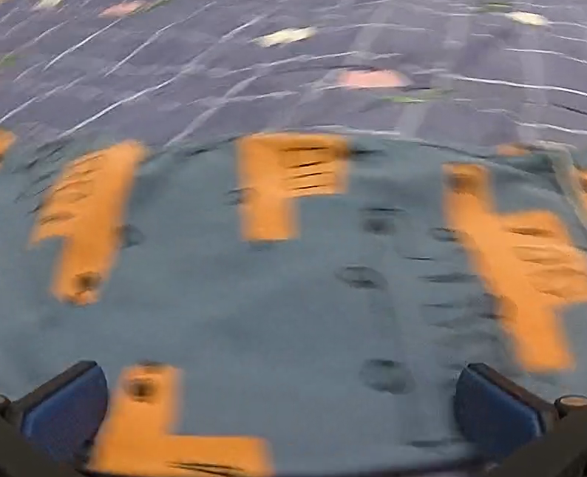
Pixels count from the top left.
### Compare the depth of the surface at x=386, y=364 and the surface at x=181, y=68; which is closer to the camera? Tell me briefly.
Pretty sure it's the surface at x=386, y=364.

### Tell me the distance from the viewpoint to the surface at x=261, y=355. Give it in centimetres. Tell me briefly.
Roughly 16.9 cm from the viewpoint.

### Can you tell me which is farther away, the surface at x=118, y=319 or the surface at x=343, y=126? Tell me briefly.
The surface at x=343, y=126 is the farther one.

